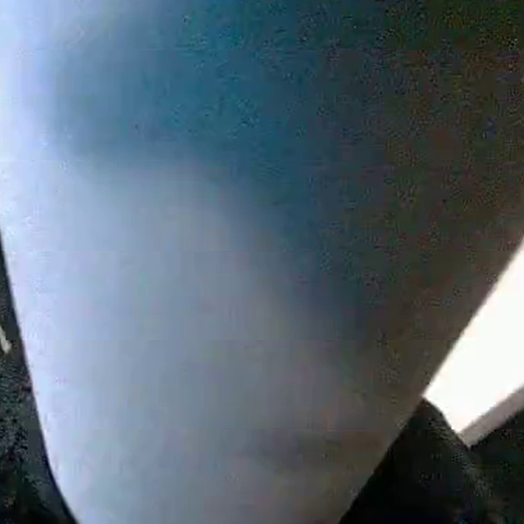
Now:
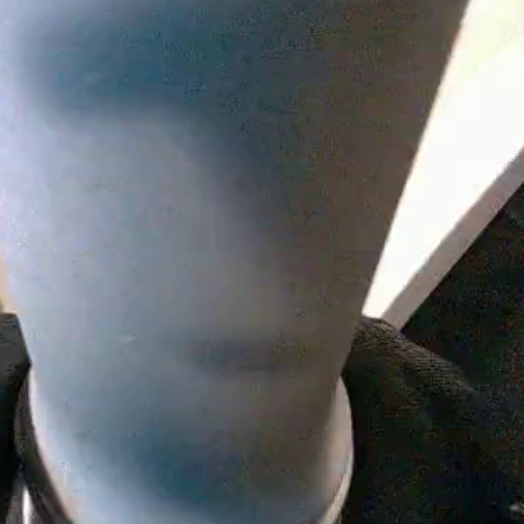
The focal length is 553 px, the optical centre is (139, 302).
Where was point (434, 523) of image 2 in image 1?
out of view
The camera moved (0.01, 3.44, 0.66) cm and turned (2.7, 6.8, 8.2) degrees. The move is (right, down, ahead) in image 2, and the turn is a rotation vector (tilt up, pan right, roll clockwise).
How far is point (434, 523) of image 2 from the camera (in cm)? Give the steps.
Match in image 1: out of view, so can't triangulate
Estimated depth ~ 6.6 cm
